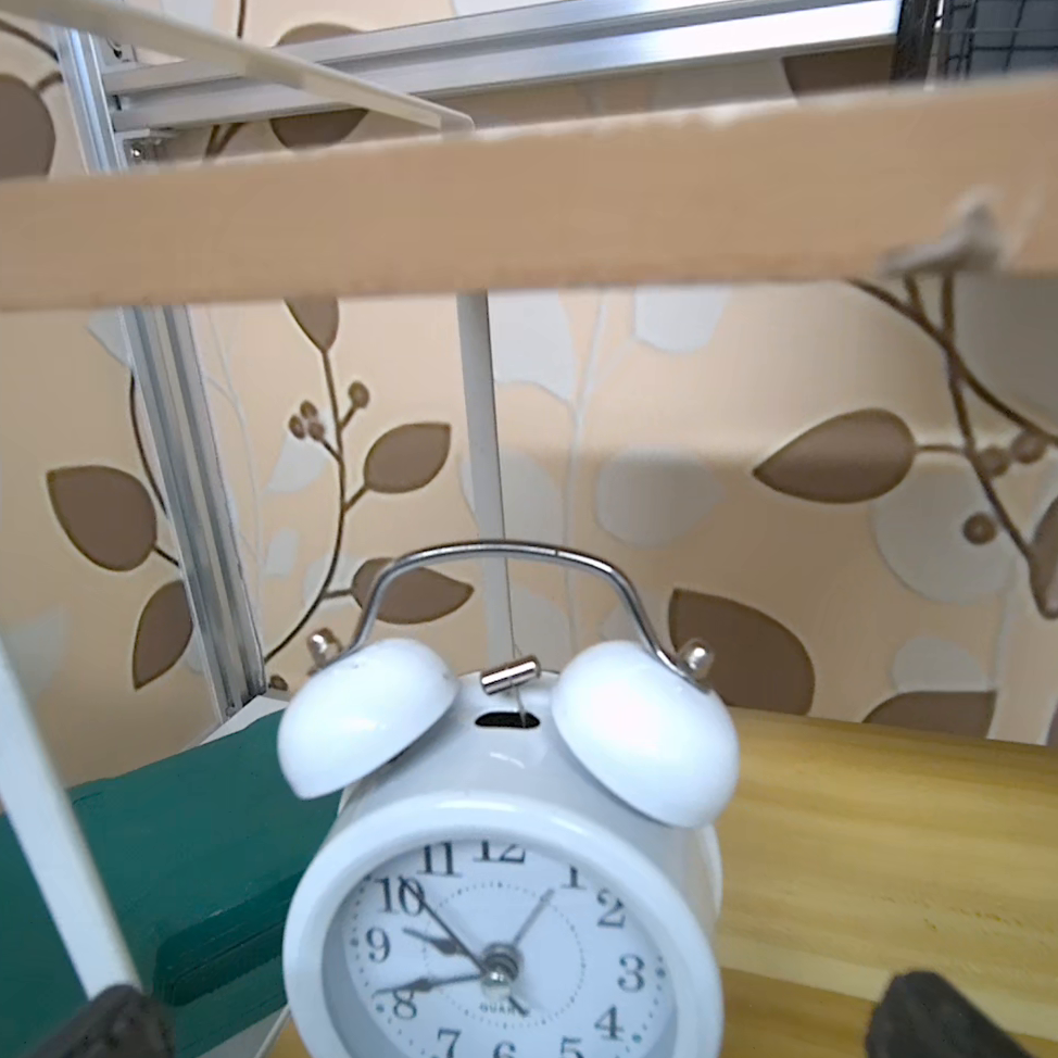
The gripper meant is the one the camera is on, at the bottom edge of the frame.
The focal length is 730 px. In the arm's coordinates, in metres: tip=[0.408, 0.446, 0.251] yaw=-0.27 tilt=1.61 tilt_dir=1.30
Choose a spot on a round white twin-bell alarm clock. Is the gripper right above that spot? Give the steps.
Round white twin-bell alarm clock: at (503, 970)
Going straight down, the gripper lands: below the picture
Gap right in the picture: about -0.004 m
Gap up in the picture: about 0.038 m
Picture right, in the arm's axes = (cos(yaw), sin(yaw)) = (cos(-0.27), sin(-0.27)) = (0.964, -0.267)
Picture up, in the arm's axes = (-sin(yaw), cos(yaw)) = (0.267, 0.964)
Move = gap right * picture right + gap up * picture up = -0.004 * (0.964, -0.267) + 0.038 * (0.267, 0.964) = (0.006, 0.038) m
Goal = tip + move = (0.408, 0.446) + (0.006, 0.038) = (0.414, 0.484) m
Length of the move = sqrt(0.006^2 + 0.038^2) = 0.038 m
Lined up (within 0.02 m)? 0.038 >= 0.02, so no
